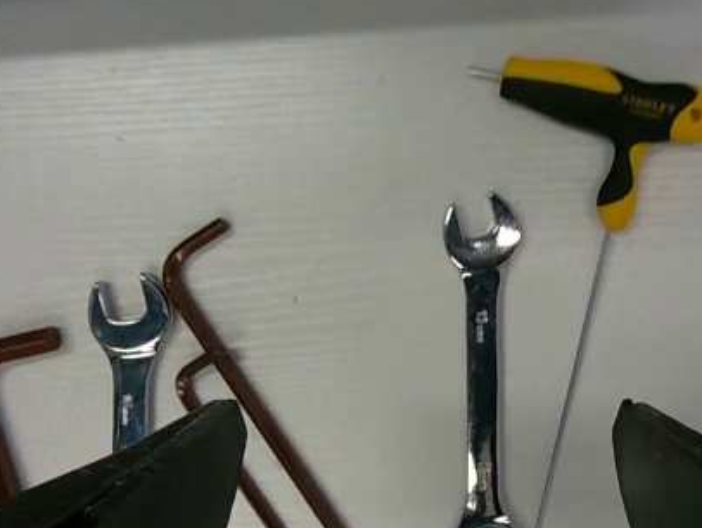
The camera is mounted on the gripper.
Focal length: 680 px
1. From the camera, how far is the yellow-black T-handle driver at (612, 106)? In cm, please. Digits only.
23.2
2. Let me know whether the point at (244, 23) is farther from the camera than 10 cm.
yes
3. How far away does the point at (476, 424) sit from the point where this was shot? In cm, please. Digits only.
26.0
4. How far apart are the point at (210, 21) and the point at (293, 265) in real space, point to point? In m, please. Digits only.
0.094
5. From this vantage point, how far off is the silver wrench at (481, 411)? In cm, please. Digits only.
26.0
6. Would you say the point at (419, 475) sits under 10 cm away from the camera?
no
